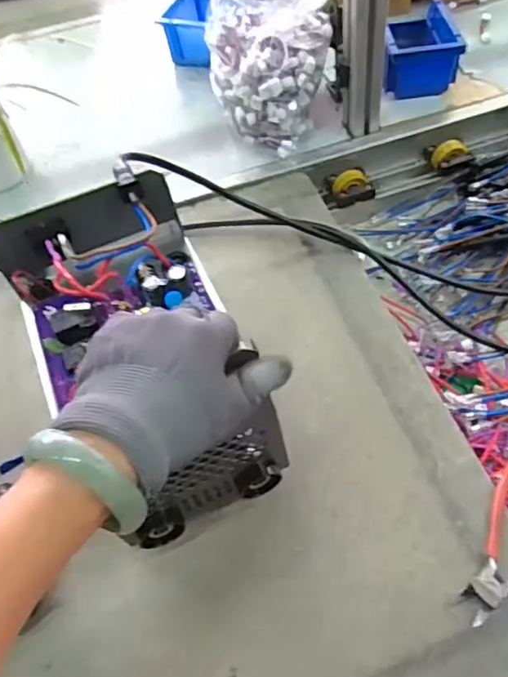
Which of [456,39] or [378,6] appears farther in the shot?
[456,39]

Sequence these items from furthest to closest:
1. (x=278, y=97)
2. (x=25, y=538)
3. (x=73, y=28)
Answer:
(x=73, y=28)
(x=278, y=97)
(x=25, y=538)

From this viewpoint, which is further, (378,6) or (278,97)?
(278,97)

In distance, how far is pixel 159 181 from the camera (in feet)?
1.549

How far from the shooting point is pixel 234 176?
0.735 m

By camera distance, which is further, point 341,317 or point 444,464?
point 341,317

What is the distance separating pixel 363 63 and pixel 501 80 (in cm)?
24.4

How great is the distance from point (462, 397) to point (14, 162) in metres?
0.612

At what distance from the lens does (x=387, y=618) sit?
1.424 ft

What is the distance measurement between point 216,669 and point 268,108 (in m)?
0.591

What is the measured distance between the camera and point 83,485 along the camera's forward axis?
0.276 meters

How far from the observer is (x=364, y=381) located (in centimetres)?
55.6

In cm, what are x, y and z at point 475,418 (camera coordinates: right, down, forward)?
(23.0, 8.3, 57.4)

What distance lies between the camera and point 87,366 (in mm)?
335

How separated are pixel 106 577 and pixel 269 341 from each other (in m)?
0.265

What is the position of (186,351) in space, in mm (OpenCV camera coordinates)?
(-38, 7, 324)

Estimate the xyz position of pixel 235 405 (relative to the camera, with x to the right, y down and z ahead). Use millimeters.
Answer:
(-10, 39, 333)

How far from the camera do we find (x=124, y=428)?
0.290 meters

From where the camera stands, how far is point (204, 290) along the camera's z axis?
46.3cm

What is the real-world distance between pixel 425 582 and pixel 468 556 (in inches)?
1.59

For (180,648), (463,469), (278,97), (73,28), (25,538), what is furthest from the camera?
(73,28)

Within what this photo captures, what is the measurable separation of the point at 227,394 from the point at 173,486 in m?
0.134

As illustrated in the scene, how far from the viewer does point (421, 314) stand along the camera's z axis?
66.9cm
